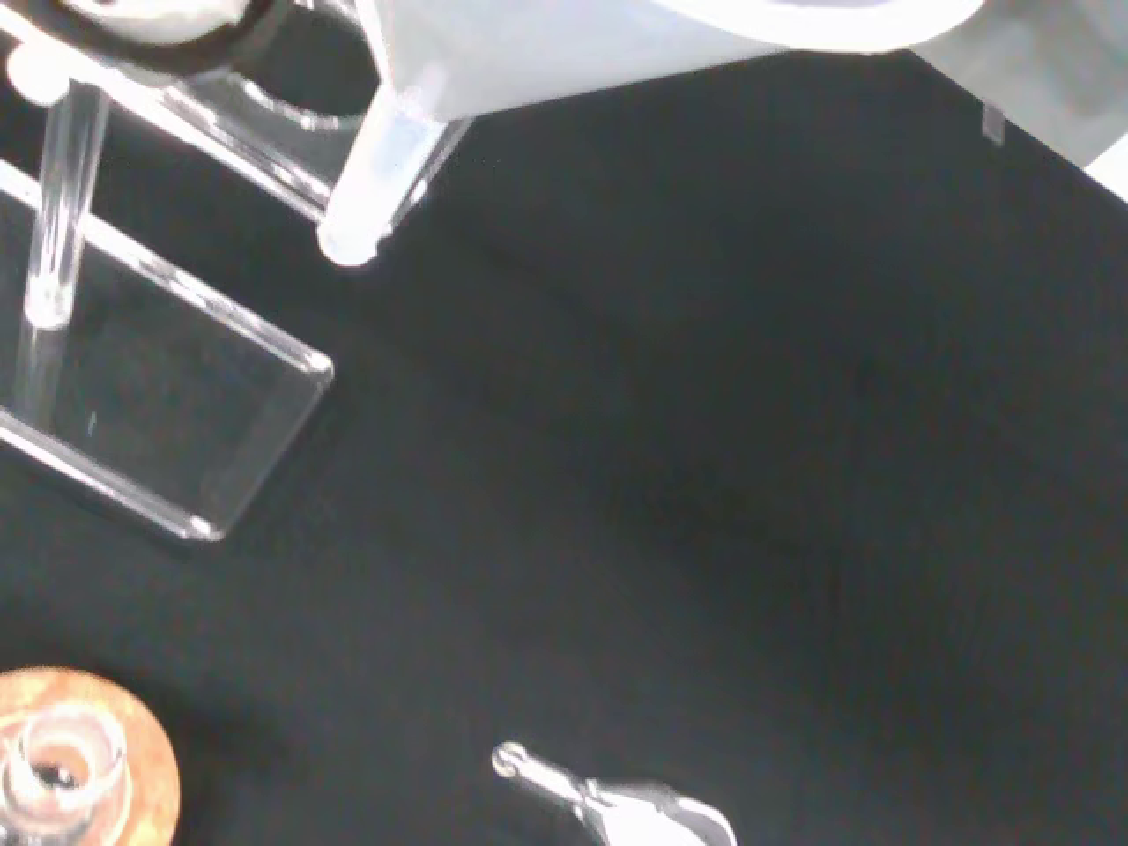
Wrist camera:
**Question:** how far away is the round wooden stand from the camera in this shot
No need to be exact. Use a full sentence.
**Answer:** The camera's distance to the round wooden stand comes out to 32 centimetres.

